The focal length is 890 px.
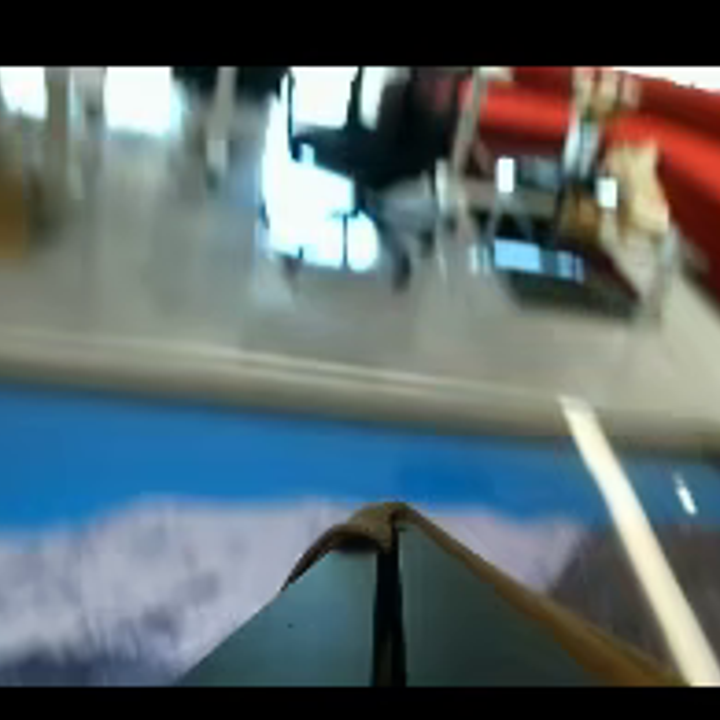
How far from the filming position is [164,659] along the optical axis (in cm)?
73.5

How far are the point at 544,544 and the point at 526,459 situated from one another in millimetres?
168

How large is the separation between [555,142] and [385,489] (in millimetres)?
2023

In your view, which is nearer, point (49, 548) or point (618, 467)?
point (49, 548)

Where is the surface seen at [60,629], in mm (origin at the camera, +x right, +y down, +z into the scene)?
(-254, 229, 742)

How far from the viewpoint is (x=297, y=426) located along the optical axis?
1.099 metres

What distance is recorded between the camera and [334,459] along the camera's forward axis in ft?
3.448

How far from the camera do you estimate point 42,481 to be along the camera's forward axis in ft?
3.033

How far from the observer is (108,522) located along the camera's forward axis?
885 millimetres

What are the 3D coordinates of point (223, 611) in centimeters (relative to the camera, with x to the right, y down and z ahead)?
(-12.5, 22.9, 80.1)

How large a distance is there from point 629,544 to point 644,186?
1.887 metres

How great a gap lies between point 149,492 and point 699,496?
0.678m

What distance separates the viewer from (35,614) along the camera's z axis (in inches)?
29.70

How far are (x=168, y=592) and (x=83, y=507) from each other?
15.2 cm

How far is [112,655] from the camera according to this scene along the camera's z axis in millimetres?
727

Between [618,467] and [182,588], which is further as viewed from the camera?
[618,467]

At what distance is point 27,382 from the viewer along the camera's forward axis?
1.079 meters

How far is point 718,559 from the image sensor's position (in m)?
1.011

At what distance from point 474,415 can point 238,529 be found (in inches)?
16.39

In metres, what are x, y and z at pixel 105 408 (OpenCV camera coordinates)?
(-0.306, 0.058, 1.061)

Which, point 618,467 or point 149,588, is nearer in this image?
point 149,588
